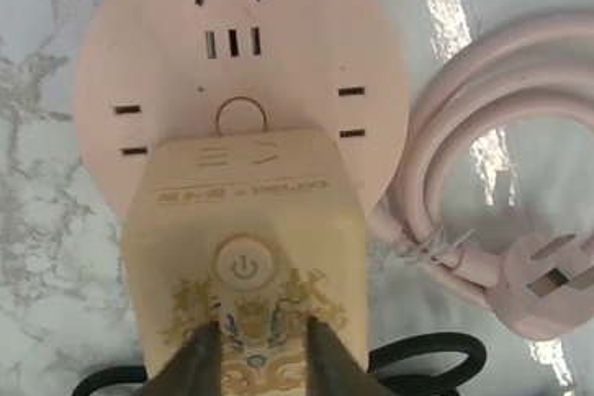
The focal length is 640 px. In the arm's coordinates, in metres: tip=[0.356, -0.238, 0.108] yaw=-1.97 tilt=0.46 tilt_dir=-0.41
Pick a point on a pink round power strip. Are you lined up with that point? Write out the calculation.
Pink round power strip: pixel (236, 35)
Where the gripper would land: (262, 328)
Gap right in the image ~ -0.007 m
Gap up in the image ~ 0.062 m
Image right, in the arm's axes = (cos(yaw), sin(yaw)) = (cos(-1.97), sin(-1.97)) = (-0.389, -0.921)
Image up, in the arm's axes = (-sin(yaw), cos(yaw)) = (0.921, -0.389)
Move = gap right * image right + gap up * image up = -0.007 * (-0.389, -0.921) + 0.062 * (0.921, -0.389) = (0.060, -0.018) m
Goal = tip + move = (0.356, -0.238) + (0.060, -0.018) = (0.416, -0.256) m
Distance to move = sqrt(0.060**2 + (-0.018)**2) = 0.063 m
Lined up (within 0.02 m)? 0.063 >= 0.02, so no
